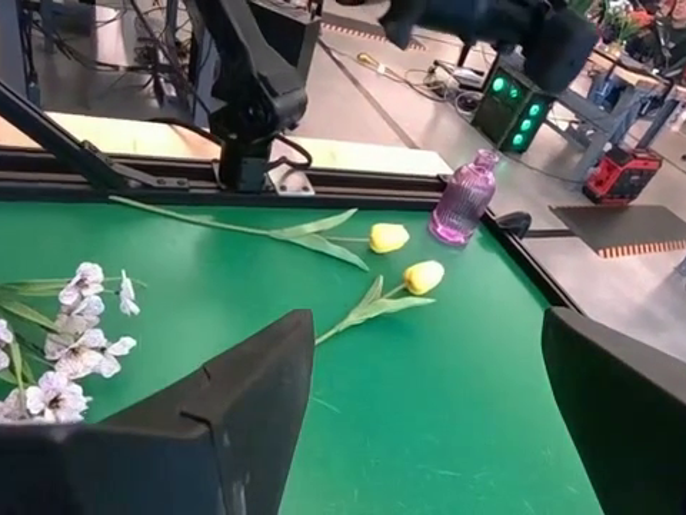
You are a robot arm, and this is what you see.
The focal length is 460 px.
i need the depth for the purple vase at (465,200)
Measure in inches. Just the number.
23.6
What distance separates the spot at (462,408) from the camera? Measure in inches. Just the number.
17.0
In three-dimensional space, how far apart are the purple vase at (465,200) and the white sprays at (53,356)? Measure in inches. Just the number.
18.5
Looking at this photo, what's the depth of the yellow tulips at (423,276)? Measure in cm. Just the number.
52.1
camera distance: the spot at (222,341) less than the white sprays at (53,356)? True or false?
false
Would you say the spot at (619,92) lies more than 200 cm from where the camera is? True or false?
true
